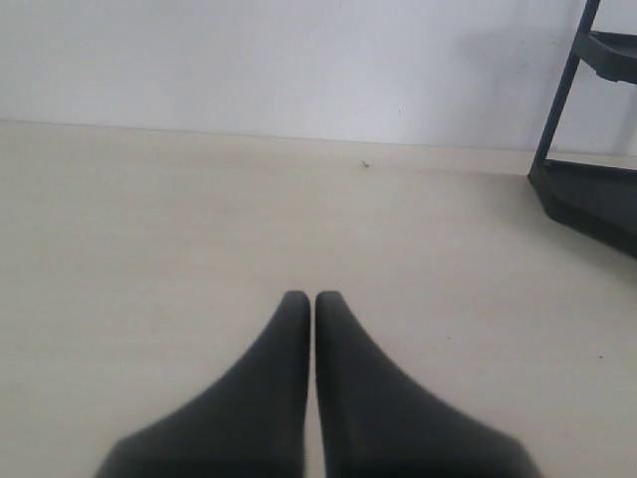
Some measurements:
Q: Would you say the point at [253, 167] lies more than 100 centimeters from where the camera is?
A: no
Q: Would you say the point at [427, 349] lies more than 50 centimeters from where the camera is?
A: no
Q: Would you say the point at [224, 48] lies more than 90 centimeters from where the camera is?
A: no
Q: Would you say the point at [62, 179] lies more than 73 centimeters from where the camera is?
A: no
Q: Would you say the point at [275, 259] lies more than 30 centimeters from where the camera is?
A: yes
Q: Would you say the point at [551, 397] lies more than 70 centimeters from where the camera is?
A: no
